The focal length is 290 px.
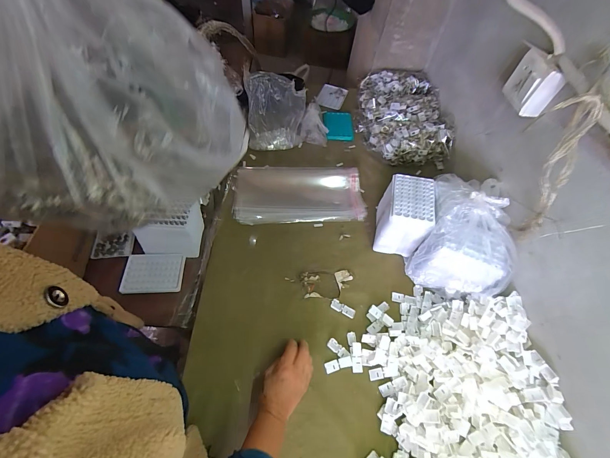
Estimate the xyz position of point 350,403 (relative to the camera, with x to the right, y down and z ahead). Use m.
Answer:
(0.085, 0.329, 0.538)

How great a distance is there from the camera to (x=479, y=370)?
529 millimetres

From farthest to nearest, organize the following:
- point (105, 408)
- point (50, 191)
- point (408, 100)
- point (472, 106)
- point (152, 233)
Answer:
point (408, 100), point (472, 106), point (152, 233), point (50, 191), point (105, 408)

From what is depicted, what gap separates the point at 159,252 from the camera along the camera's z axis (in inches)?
27.42

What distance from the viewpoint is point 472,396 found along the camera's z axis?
507 millimetres

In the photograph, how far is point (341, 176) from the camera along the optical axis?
0.820 m

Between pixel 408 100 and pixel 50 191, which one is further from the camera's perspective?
pixel 408 100

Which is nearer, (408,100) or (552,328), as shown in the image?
(552,328)

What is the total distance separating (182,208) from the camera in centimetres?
64.8

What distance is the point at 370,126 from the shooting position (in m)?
0.900

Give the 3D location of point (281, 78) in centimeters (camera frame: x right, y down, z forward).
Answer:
(-6.4, -41.2, 78.0)

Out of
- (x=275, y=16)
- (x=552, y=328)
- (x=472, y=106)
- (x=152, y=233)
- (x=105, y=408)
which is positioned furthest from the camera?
(x=275, y=16)

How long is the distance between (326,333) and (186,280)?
354mm

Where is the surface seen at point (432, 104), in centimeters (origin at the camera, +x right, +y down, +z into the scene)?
(39.8, -39.1, 89.3)

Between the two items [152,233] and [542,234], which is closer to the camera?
[542,234]

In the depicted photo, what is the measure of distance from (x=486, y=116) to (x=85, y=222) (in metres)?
0.829

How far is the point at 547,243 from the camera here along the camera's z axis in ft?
1.691

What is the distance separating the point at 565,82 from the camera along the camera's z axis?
0.495 m

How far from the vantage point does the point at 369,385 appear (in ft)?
1.817

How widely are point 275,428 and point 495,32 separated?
1.001 metres

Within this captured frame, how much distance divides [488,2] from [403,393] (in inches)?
38.03

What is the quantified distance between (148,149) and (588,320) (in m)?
0.654

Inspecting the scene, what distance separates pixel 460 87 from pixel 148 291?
1001 millimetres
